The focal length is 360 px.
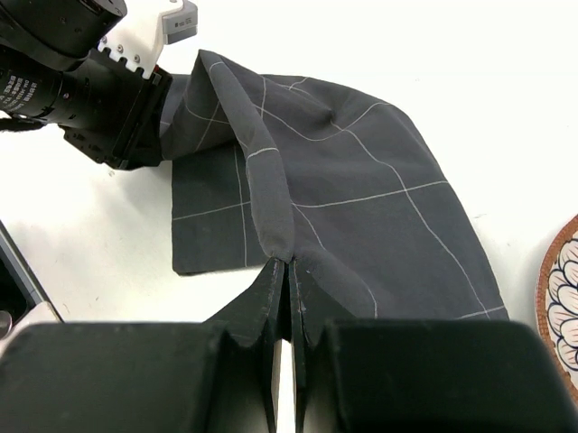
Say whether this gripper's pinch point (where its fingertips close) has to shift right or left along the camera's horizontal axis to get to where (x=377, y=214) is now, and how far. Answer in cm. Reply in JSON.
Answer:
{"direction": "right", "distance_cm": 7.7}

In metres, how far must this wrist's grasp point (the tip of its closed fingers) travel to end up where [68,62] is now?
0.191

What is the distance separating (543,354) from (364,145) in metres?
0.304

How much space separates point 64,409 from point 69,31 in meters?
0.237

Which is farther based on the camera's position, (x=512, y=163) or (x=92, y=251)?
(x=92, y=251)

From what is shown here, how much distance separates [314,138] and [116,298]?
25.7 centimetres

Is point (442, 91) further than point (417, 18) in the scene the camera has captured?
No

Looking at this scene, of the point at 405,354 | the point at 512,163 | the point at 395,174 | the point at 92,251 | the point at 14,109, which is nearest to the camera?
the point at 405,354

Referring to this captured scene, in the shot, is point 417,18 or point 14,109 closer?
point 14,109

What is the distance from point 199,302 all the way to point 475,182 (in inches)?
11.12

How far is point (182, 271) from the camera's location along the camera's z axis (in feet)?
1.156

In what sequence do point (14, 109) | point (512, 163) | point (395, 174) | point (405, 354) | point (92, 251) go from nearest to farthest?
point (405, 354) → point (14, 109) → point (395, 174) → point (512, 163) → point (92, 251)

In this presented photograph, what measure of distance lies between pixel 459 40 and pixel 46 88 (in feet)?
1.254

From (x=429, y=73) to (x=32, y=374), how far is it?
409 millimetres

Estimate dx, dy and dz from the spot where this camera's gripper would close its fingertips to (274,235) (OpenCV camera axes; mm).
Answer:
(-5, -11, 11)

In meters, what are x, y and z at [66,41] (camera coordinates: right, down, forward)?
(-0.129, -0.102, 0.206)

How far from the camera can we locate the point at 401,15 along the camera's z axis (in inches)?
15.54

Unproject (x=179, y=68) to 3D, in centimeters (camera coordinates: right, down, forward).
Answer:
(-13.1, -18.1, 43.5)

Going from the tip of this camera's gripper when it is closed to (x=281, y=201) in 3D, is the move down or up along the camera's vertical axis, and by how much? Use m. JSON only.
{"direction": "up", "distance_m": 0.027}

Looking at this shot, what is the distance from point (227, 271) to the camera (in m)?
0.347

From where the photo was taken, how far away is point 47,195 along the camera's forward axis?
0.423m

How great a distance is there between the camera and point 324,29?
40.8 cm

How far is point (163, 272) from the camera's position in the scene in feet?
1.182

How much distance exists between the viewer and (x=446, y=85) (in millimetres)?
358

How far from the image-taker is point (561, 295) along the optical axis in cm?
27.1

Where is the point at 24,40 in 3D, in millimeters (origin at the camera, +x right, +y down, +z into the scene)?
(-147, -99, 198)

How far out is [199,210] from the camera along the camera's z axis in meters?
0.369
